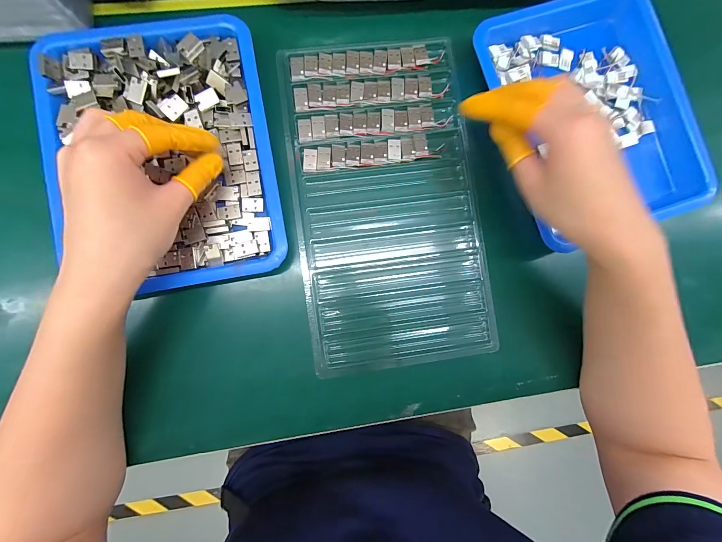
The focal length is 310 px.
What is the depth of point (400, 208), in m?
0.272
